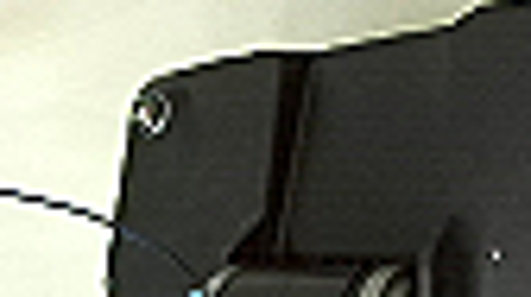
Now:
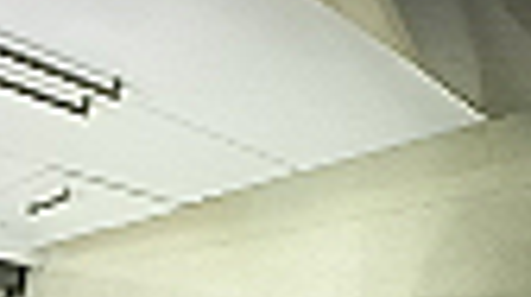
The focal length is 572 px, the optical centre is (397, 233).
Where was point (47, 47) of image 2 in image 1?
out of view
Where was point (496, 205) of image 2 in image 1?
out of view
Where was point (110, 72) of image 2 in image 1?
out of view
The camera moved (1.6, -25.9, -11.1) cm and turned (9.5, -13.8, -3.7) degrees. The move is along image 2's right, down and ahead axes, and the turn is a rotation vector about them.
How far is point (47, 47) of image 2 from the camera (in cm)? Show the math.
Same point in image 1: out of view, so can't triangulate
Depth: about 81.1 cm
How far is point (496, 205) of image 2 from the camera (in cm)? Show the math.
Same point in image 1: out of view, so can't triangulate
Depth: about 102.7 cm
